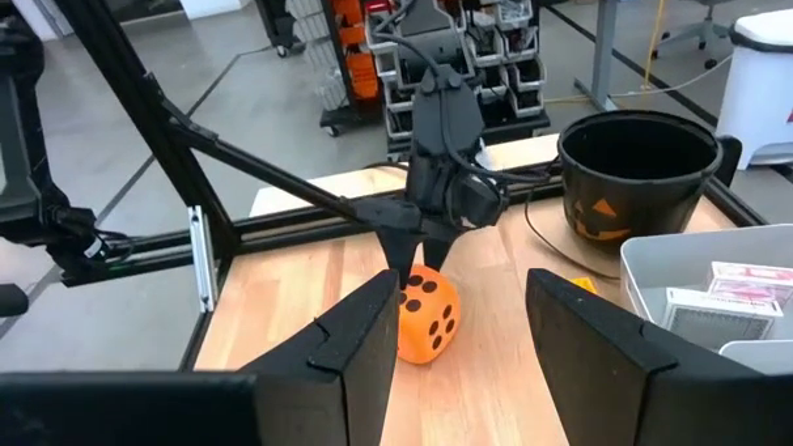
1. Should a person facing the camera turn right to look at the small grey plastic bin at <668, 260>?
no
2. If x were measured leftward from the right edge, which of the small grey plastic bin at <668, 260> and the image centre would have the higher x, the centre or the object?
the centre
